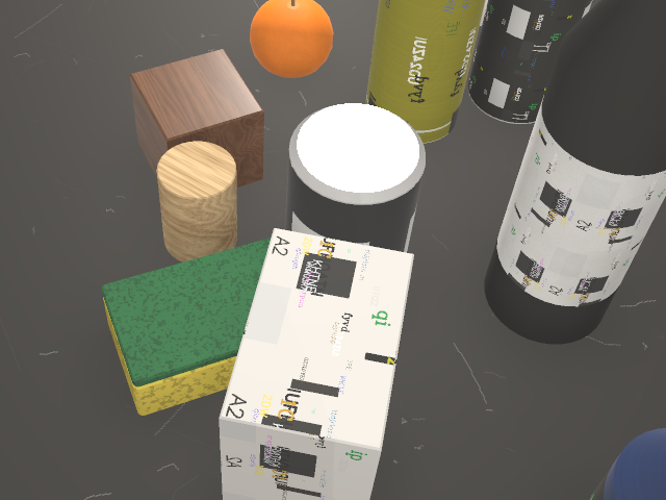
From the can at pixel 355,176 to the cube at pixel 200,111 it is 5.3 in.
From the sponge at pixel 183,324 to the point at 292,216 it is 3.3 in.
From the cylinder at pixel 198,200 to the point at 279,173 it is 4.4 in.
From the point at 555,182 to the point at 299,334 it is 6.9 in.
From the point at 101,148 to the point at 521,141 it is 11.5 in.
